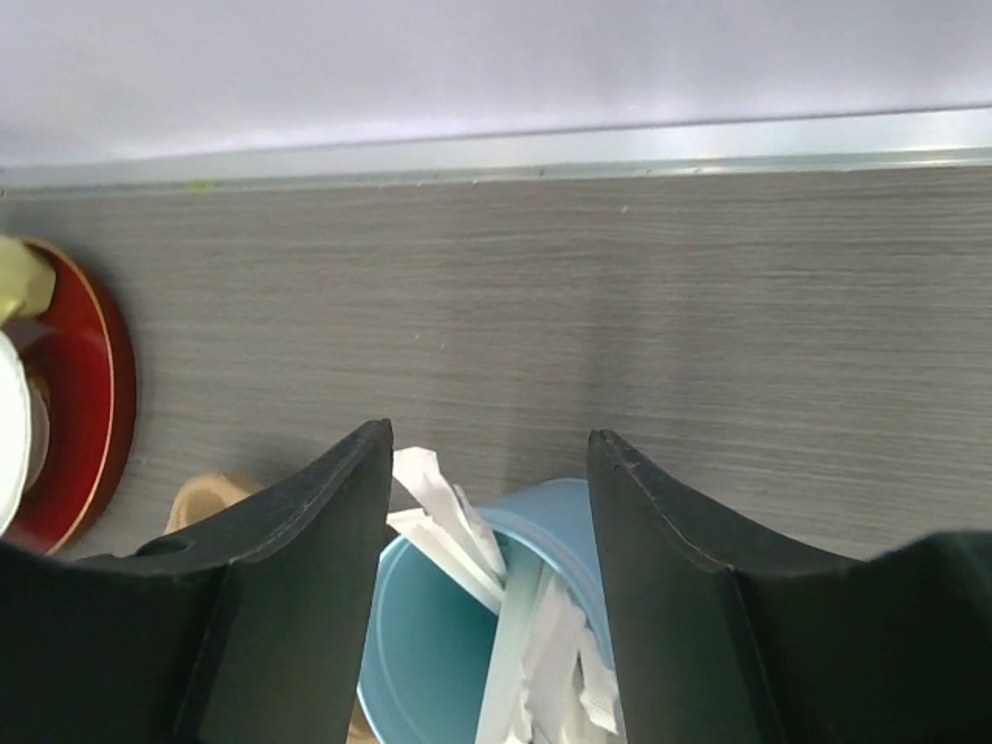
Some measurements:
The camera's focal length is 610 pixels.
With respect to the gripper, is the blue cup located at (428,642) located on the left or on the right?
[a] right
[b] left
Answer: [b] left
